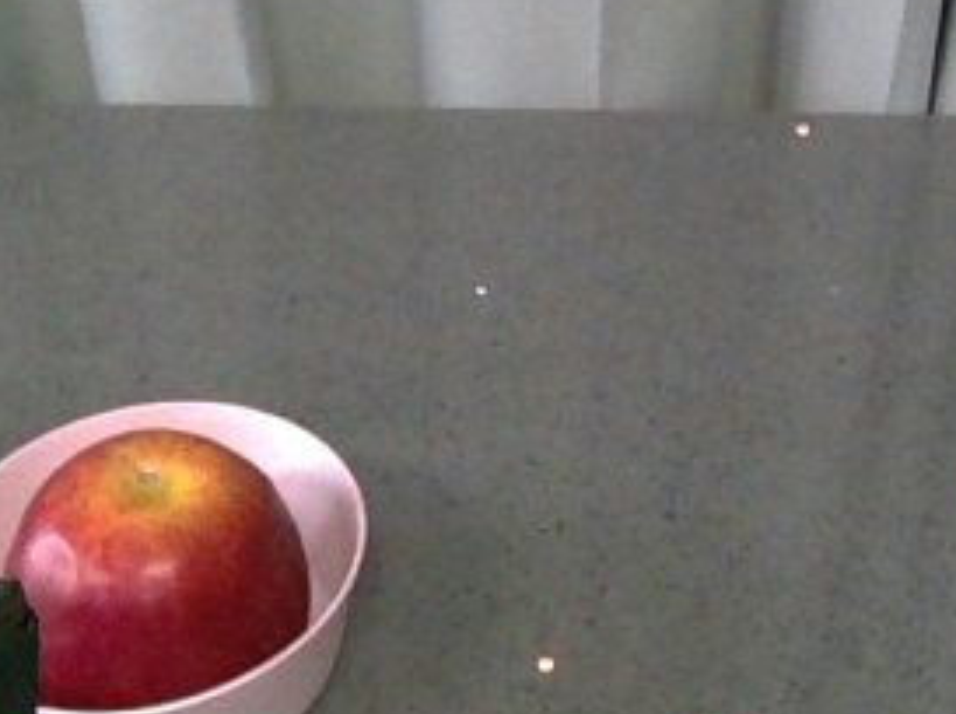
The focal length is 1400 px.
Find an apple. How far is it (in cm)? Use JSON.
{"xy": [159, 561], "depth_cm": 35.1}
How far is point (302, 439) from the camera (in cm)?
42.9
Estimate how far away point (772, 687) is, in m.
0.399
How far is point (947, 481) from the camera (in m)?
0.475
